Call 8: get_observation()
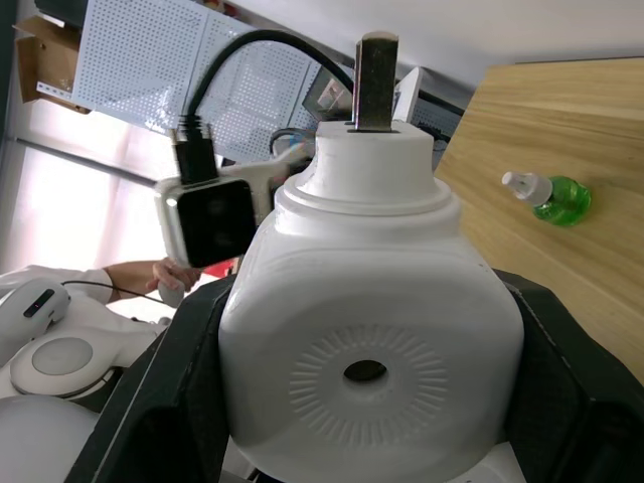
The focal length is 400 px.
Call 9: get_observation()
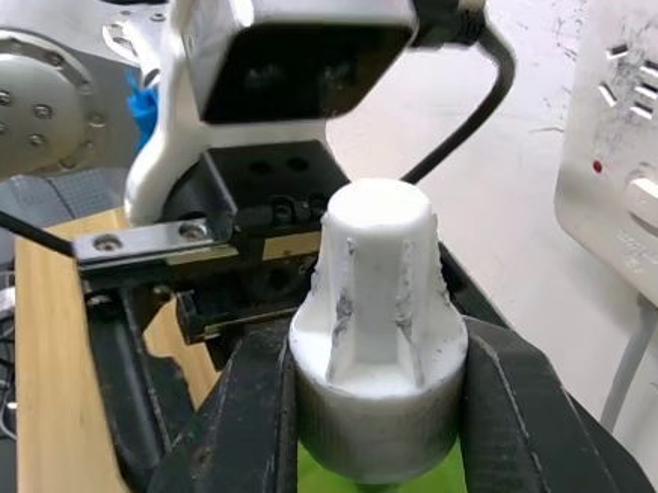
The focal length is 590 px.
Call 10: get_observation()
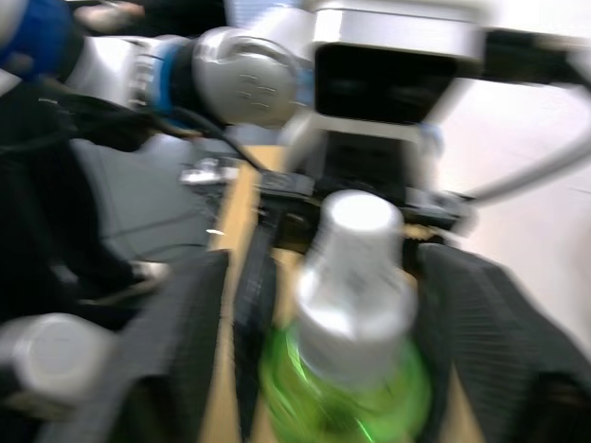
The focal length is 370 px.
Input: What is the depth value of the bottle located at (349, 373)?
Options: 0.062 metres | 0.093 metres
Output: 0.093 metres
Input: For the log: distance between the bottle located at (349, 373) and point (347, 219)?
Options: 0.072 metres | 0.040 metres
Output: 0.040 metres
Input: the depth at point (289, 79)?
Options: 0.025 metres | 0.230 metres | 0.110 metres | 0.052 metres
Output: 0.230 metres
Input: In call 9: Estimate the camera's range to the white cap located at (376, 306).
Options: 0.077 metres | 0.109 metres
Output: 0.077 metres
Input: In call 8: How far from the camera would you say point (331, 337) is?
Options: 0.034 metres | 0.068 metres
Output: 0.068 metres
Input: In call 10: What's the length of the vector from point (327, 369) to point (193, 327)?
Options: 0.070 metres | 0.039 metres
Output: 0.039 metres
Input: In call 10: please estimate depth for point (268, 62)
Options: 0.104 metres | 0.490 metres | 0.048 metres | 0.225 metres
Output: 0.225 metres
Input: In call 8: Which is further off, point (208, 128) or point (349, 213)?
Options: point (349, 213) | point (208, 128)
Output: point (208, 128)
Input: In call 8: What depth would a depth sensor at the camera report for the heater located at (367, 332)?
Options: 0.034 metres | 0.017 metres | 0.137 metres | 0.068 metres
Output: 0.068 metres
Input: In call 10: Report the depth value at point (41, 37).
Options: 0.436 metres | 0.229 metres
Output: 0.229 metres
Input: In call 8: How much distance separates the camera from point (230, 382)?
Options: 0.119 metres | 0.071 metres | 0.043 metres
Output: 0.071 metres
